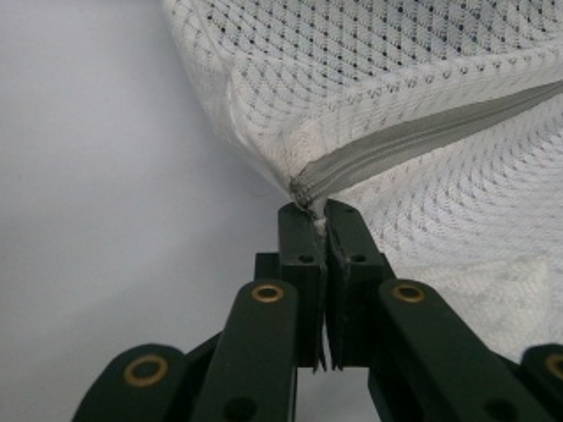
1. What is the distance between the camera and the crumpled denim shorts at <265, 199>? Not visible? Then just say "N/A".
N/A
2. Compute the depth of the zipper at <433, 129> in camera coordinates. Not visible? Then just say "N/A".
153 mm
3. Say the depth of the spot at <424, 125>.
148 mm
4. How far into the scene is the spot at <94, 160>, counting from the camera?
145 mm
